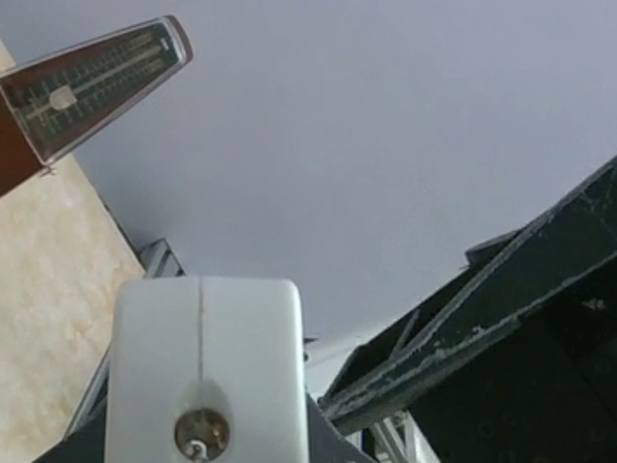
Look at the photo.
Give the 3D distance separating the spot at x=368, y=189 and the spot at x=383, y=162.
3.5 cm
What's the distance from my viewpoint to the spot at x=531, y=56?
76.6 cm
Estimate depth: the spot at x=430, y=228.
85.7 cm
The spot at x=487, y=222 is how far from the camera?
85.0 cm
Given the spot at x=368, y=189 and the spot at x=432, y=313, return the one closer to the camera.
The spot at x=432, y=313
